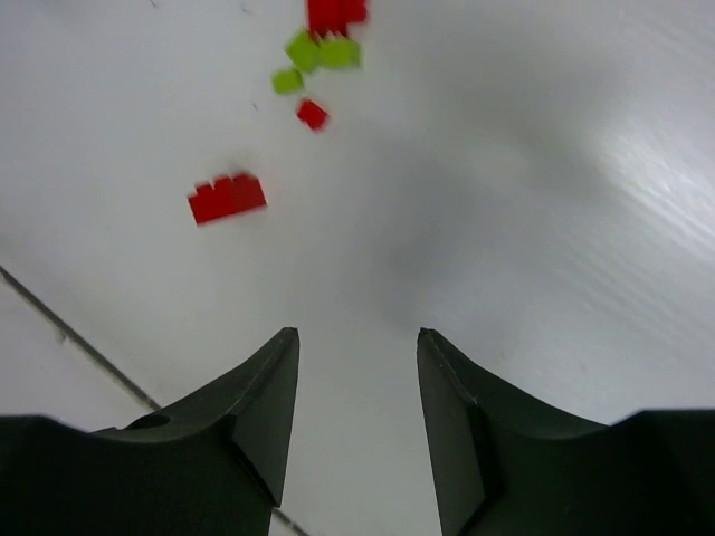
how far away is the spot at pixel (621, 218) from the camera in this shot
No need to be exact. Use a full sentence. The camera sees the spot at pixel (621, 218) at a depth of 0.20 metres.
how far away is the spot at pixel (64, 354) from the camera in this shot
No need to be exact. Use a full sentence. The camera sees the spot at pixel (64, 354) at a depth of 0.41 metres.
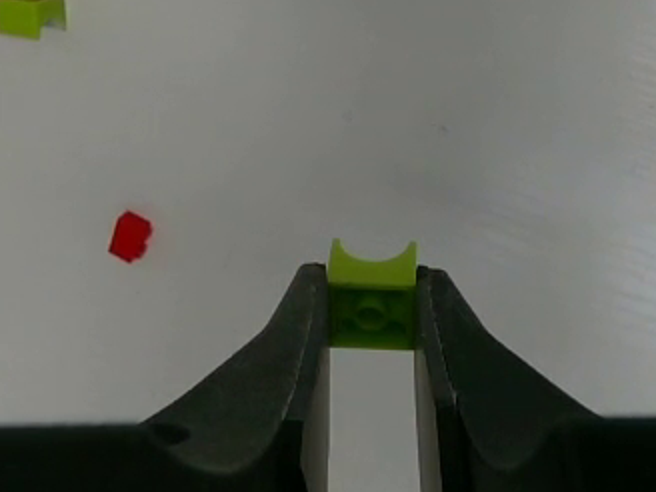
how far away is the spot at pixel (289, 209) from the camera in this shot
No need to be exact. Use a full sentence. The camera sees the spot at pixel (289, 209) at a depth of 0.27 metres.
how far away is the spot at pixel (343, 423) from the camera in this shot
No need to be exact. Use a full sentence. The camera sees the spot at pixel (343, 423) at a depth of 0.31 metres.
